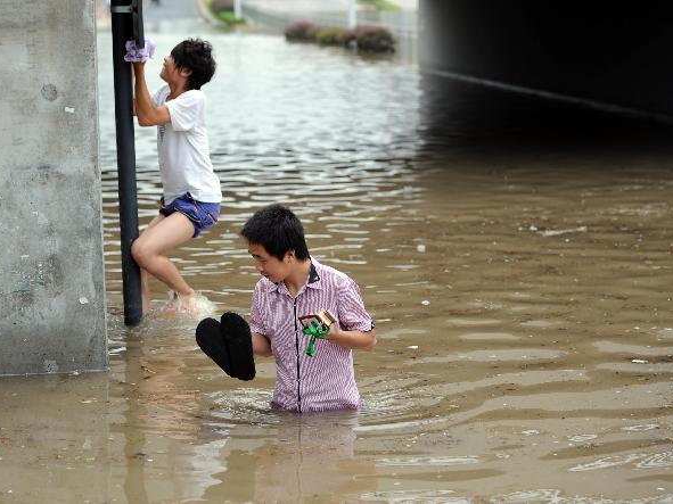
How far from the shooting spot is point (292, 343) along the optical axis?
6324mm

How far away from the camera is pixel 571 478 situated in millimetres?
5818

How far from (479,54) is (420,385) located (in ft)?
86.8

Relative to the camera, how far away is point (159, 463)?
238 inches

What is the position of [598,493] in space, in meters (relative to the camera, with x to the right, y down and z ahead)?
(1.05, 0.97, 5.63)

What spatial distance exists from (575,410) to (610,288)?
111 inches

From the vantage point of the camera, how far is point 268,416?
264 inches

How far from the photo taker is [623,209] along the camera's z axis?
13.0 meters

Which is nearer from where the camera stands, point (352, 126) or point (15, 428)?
point (15, 428)

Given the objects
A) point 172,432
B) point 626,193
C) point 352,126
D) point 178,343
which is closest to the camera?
point 172,432

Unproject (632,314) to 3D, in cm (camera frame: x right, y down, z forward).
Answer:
(186, 39, 880)

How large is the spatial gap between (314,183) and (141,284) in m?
6.87

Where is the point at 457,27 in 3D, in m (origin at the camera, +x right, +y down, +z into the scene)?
(3.02, -5.62, 35.03)

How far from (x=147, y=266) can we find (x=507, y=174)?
314 inches

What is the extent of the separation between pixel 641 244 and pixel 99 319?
5182mm

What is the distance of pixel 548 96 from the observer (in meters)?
28.2

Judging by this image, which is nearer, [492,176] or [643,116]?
[492,176]

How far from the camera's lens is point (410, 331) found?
8524 millimetres

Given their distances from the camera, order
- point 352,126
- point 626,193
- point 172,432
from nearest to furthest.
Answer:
point 172,432, point 626,193, point 352,126

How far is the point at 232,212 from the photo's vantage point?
13538 millimetres

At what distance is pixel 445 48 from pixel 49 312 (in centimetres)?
2944

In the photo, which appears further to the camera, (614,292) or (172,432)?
(614,292)

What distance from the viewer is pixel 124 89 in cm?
840
